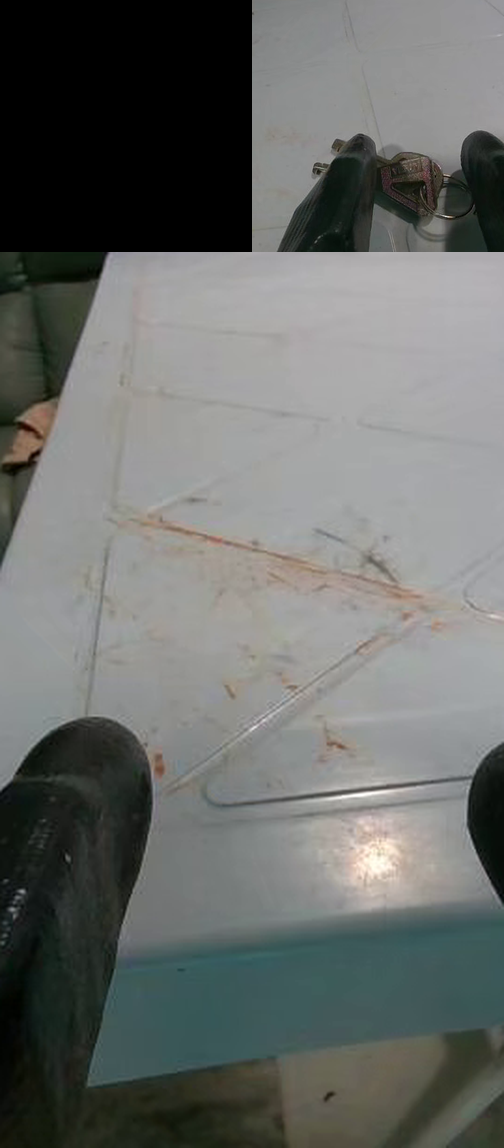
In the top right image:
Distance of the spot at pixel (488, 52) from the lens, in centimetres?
17.0 cm
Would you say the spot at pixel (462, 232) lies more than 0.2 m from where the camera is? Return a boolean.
false
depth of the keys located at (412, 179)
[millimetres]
106 mm
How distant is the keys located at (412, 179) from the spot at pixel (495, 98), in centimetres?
7.0 cm
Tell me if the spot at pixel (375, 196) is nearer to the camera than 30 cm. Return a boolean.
true
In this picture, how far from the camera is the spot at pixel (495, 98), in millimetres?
139 mm
